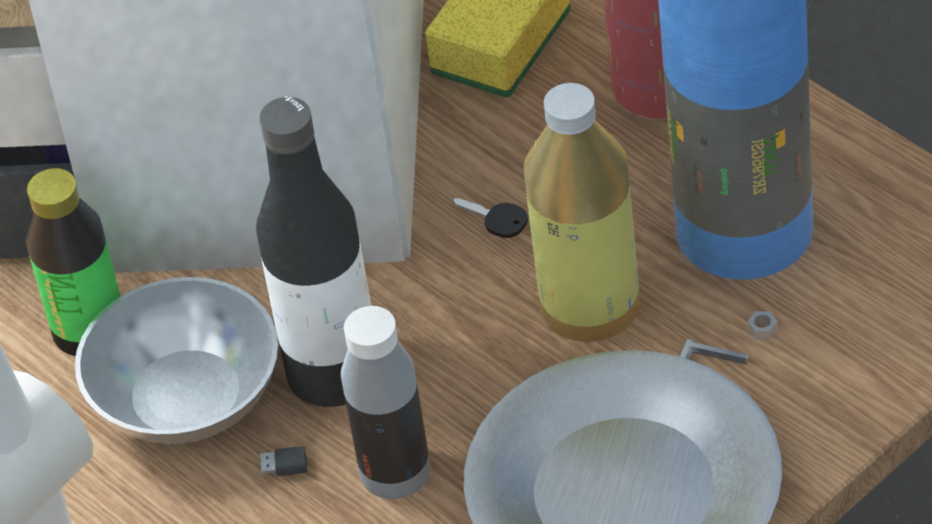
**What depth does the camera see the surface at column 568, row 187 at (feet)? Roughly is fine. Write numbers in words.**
Seven feet

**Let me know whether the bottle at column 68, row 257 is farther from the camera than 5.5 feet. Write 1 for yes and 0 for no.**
1

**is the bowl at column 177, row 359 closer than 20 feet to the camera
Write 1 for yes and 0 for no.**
1

